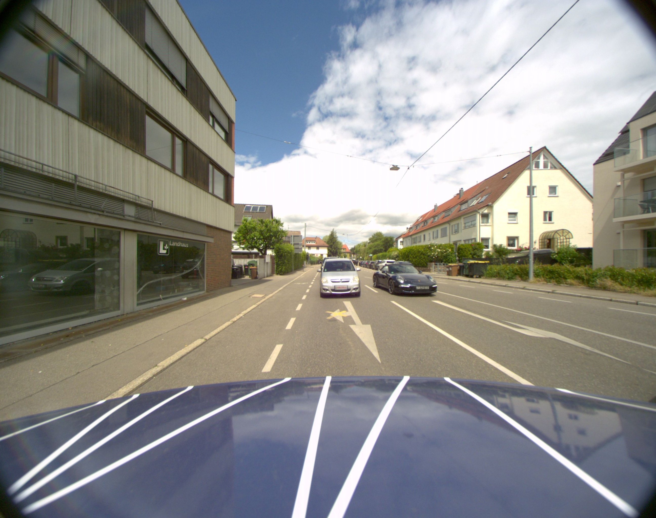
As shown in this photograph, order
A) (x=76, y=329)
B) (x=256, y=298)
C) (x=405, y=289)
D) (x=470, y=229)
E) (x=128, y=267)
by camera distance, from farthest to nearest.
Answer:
(x=470, y=229), (x=256, y=298), (x=405, y=289), (x=128, y=267), (x=76, y=329)

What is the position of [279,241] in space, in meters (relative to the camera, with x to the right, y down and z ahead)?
(-5.13, -2.04, 23.87)

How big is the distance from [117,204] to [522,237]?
112ft

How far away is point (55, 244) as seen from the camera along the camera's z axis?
1259 centimetres

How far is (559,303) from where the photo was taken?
870 cm

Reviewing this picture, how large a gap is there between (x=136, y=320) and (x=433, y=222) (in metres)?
47.2

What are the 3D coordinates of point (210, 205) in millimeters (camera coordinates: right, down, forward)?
(-5263, -2461, 10187)

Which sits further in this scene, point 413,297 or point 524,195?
point 524,195

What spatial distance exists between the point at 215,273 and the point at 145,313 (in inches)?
167

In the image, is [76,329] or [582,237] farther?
[582,237]

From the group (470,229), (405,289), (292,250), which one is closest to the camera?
(405,289)

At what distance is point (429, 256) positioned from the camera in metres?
26.5

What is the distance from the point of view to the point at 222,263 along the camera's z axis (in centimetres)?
1171

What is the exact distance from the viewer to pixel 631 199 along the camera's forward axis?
12.9m

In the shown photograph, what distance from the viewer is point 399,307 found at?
766 cm

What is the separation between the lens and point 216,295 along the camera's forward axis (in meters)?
10.2

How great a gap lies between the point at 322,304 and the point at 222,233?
6665 mm

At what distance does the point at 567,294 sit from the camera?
33.2 ft

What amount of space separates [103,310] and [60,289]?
9.01 meters

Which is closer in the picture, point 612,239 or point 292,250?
point 612,239

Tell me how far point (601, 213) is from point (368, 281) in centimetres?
1478

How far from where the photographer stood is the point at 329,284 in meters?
9.46

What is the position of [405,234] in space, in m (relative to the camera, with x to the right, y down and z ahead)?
(20.36, -7.12, 61.50)
